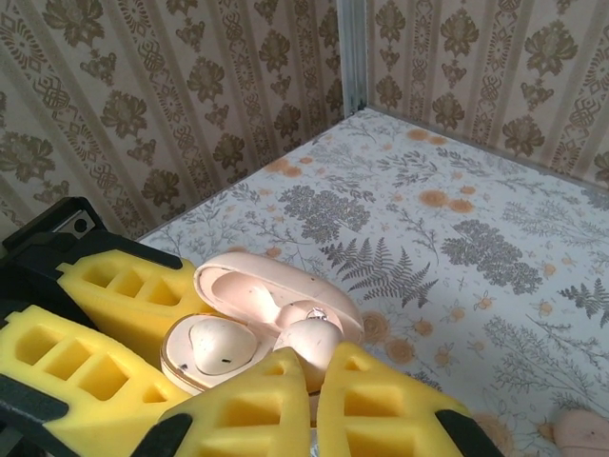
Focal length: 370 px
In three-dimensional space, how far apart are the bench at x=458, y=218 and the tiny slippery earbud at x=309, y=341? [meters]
Close to 0.486 meters.
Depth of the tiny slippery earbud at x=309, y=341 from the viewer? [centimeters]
That's 8.8 centimeters.
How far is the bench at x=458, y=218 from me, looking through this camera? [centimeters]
Approximately 52.3 centimeters.
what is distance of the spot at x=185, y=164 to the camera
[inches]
Around 25.8 inches.
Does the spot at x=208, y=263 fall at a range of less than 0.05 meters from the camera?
No
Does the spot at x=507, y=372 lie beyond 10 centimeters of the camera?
Yes
